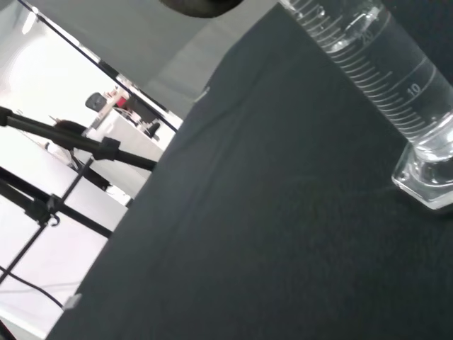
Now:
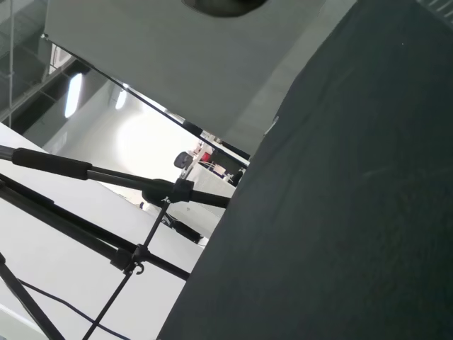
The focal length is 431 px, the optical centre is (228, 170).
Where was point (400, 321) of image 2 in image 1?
[312, 310]
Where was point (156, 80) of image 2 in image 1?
[76, 15]
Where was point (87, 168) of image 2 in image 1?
[7, 114]
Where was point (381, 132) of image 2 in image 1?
[309, 144]
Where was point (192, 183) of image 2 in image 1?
[119, 143]
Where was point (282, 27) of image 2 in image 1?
out of view
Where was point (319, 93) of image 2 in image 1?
[253, 79]
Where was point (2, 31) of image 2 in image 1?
out of view
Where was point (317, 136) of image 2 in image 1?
[250, 126]
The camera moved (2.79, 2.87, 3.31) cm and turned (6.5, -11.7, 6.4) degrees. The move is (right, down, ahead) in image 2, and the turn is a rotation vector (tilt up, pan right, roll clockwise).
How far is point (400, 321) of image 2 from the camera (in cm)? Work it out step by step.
Same point in image 1: (312, 310)
Lens distortion: small
Without the rotation = (312, 310) rotated by (-6.5, 11.7, -6.4) degrees = (435, 362)
Disparity in y = 362 - 321 = 41 px
Pixels from centre = 362 - 170 = 192 px
Depth = (focal length * move down - pixels from centre * move ahead) / disparity = (431 * 2.87 - 192 * 3.31) / 41 = (1236.97 - 635.52) / 41 = 601.45 / 41 = 14.7 cm
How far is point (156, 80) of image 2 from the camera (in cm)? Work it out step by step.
Same point in image 1: (76, 15)
Lens distortion: small
Without the rotation = (76, 15) rotated by (-6.5, 11.7, -6.4) degrees = (160, 86)
Disparity in y = 86 - 80 = 6 px, too small to triangulate
Estimated depth ≈ 231.2 cm
